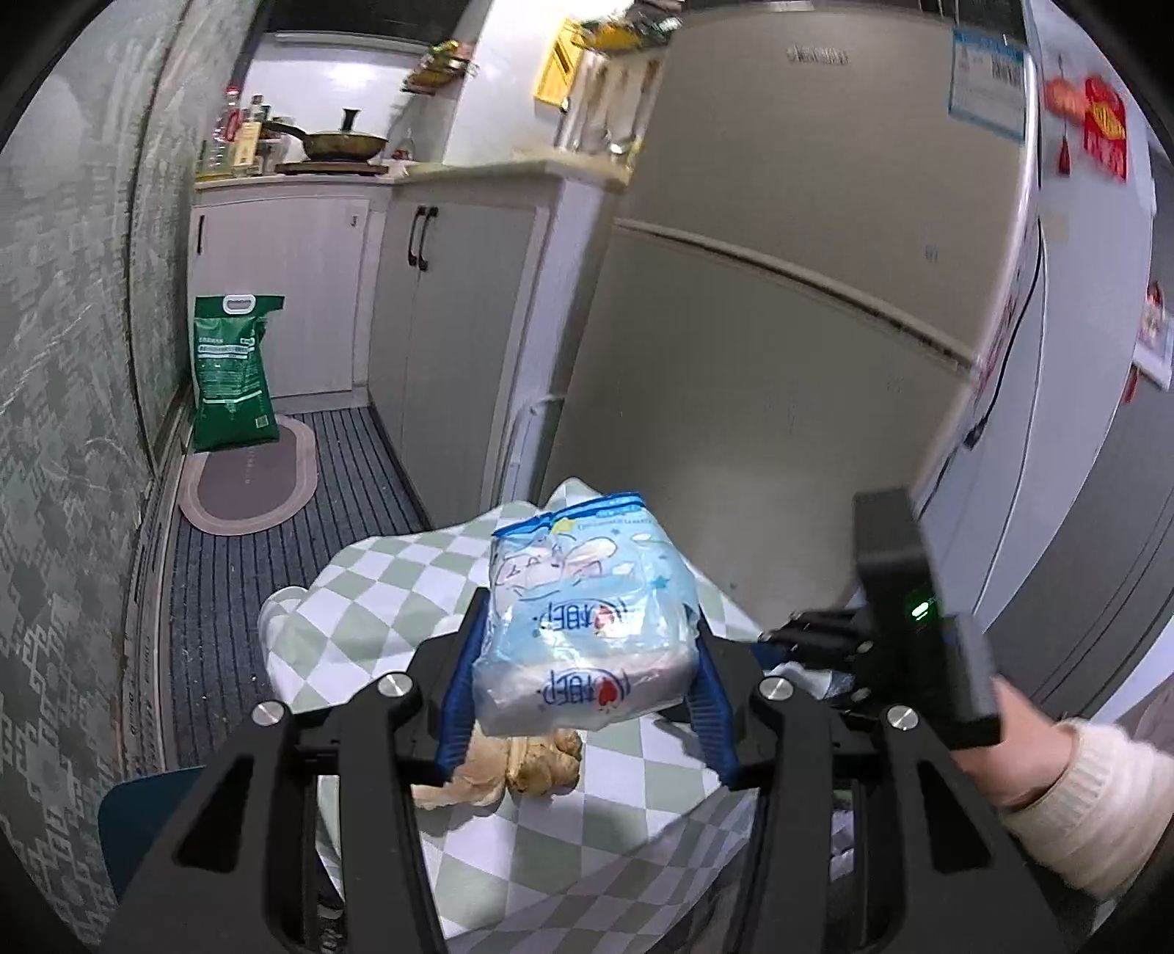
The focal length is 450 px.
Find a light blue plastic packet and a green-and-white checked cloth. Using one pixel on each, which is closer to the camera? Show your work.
Light blue plastic packet: at (593, 597), depth ≈ 10.0 cm
Green-and-white checked cloth: at (596, 869), depth ≈ 13.8 cm
Comparison: 10.0 < 13.8
Closer to the camera: light blue plastic packet
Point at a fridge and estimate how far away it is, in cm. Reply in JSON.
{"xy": [797, 336], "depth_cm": 30.8}
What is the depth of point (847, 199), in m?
0.24
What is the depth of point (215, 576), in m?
0.64
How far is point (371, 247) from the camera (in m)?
1.04
